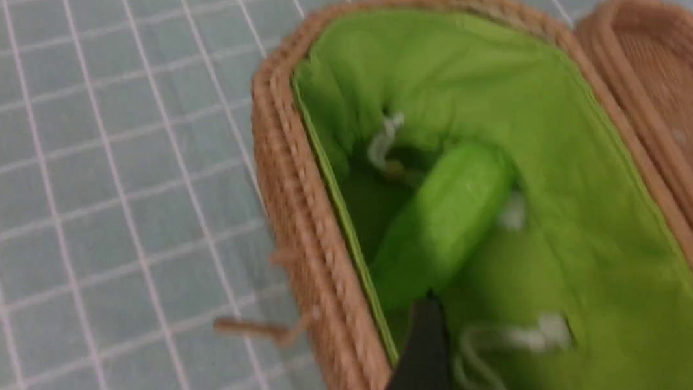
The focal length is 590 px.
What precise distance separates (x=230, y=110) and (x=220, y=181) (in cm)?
5.7

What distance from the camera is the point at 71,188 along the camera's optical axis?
38.7 centimetres

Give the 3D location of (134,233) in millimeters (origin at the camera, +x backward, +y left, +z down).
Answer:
(-376, 132, 24)

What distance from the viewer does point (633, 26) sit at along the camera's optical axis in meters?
0.41

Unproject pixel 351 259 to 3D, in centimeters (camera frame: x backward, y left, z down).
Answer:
(-25.0, -0.2, 2.7)

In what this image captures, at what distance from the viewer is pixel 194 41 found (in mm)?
447

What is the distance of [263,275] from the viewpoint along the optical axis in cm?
36.9

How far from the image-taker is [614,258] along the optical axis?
30.3cm

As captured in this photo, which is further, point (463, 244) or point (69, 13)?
point (69, 13)

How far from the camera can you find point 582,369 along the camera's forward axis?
1.030ft

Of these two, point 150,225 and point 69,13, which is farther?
point 69,13

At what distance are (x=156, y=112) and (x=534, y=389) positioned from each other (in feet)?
0.99

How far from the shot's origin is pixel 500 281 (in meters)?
0.35

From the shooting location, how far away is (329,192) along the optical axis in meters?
0.27

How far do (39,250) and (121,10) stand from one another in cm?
19.5

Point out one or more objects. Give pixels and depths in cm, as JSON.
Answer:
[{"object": "green-lined wicker basket", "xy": [291, 169], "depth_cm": 26.2}, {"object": "bitter gourd", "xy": [447, 221], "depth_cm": 33.2}]

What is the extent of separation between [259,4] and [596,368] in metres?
0.35
